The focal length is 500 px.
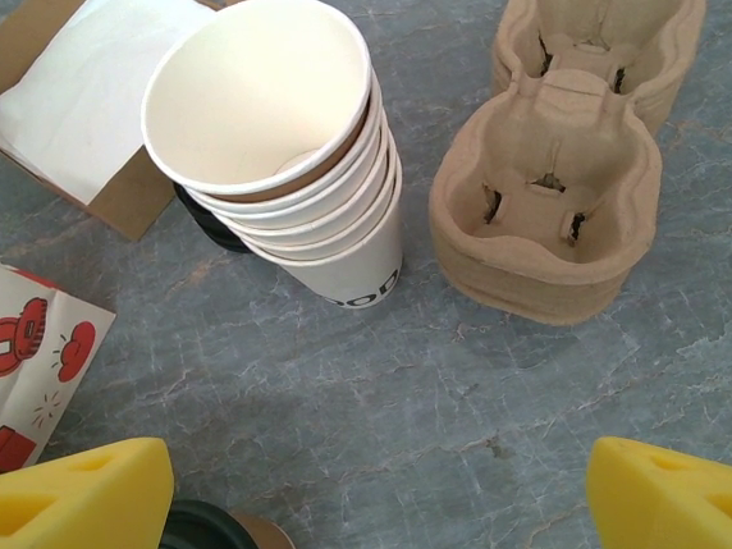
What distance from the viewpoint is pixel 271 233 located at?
0.654ft

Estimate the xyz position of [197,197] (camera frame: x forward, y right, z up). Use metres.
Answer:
(0.185, -0.062, 0.028)

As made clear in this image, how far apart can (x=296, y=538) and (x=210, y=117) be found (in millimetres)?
235

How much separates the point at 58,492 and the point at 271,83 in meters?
0.193

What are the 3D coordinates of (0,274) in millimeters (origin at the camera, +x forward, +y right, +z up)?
(263, -191, 0)

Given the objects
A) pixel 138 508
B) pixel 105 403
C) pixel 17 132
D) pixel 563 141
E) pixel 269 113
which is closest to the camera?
pixel 138 508

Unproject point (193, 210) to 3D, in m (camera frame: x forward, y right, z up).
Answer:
(0.318, -0.109, 0.040)

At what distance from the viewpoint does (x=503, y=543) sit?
0.271 metres

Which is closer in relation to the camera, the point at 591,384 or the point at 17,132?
the point at 591,384

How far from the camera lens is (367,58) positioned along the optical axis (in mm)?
173

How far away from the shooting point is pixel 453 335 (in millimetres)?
318

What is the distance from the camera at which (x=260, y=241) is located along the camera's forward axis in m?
0.216

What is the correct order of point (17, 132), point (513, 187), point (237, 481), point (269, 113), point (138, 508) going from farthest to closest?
point (17, 132)
point (237, 481)
point (513, 187)
point (269, 113)
point (138, 508)

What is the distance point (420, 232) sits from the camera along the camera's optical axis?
0.349m

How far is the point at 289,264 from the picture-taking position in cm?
23.2

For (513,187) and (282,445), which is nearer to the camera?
(513,187)

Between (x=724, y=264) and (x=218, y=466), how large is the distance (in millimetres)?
341

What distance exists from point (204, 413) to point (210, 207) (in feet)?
0.616

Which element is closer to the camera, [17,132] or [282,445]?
[282,445]

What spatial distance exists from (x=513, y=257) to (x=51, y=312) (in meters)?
0.270

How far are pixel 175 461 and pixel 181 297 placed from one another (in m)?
0.112

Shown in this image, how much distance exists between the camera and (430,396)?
0.307 meters

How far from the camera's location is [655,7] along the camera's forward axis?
0.931ft
